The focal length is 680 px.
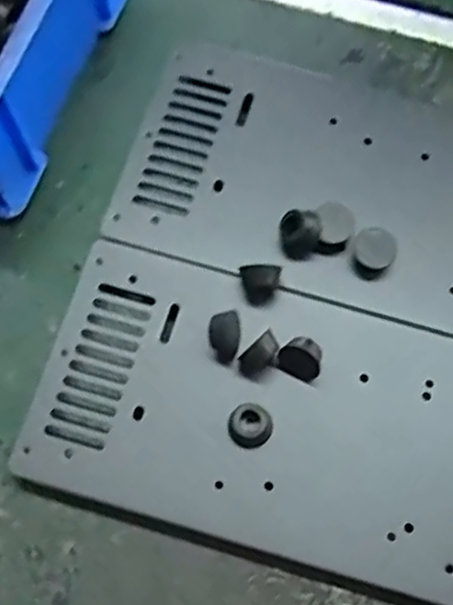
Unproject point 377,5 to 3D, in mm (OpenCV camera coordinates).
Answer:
(106, -200, 507)

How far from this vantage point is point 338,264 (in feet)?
1.349

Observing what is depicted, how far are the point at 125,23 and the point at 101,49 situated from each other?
24mm

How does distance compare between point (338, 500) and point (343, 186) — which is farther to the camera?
point (343, 186)

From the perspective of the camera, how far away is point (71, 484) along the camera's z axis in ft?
1.218

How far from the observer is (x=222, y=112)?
45.8cm

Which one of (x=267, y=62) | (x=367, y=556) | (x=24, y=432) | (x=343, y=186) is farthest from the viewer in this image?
(x=267, y=62)

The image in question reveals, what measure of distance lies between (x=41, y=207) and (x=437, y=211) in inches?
9.74

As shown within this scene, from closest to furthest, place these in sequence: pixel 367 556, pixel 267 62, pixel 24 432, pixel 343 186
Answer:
pixel 367 556 → pixel 24 432 → pixel 343 186 → pixel 267 62

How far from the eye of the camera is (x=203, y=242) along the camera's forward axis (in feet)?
1.393

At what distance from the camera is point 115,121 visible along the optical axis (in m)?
0.473

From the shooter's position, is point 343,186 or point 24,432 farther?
point 343,186

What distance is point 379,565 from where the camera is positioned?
0.346m

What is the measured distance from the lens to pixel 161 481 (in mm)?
371

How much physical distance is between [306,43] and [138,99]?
0.119m

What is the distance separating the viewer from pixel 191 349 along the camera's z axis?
1.311 ft

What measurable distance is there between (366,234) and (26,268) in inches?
8.23

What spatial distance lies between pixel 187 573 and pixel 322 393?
127mm

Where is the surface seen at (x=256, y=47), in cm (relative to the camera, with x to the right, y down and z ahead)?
(2.1, -16.1, 47.6)

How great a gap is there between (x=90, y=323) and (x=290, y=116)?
0.604 ft

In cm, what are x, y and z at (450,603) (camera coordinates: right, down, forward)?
(11.9, 15.9, 33.6)

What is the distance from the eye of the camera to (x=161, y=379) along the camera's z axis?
15.52 inches
